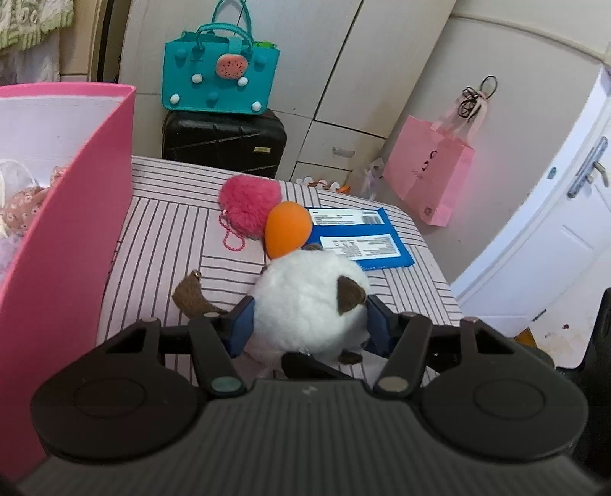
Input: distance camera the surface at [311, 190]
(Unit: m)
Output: 0.36 meters.
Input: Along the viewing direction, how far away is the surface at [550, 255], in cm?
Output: 75 centimeters.
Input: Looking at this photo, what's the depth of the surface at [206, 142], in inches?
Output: 28 inches.
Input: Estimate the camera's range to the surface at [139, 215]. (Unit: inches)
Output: 9 inches.
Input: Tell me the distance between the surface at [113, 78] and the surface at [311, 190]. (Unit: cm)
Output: 108 centimeters.
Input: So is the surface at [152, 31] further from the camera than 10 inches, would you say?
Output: Yes.
